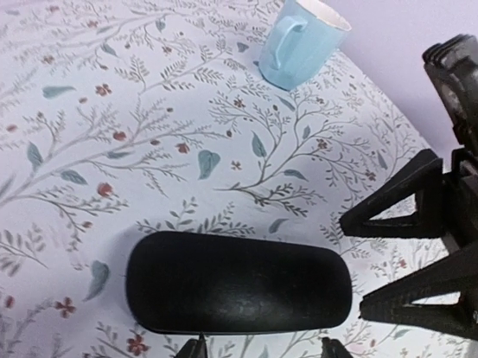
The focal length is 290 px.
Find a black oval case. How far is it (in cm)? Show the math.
Location: (238, 283)
Endpoints: (238, 238), (238, 334)
Apparent size = 334 - 238 = 96 px
True size ≈ 6.0 cm
Depth = focal length · true size / apparent size = 290 · 6.0 / 96 = 18.1 cm
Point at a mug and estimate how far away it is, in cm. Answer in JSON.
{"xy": [300, 41], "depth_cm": 28.2}
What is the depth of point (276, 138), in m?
0.302
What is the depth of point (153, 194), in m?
0.209
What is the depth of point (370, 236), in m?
0.190
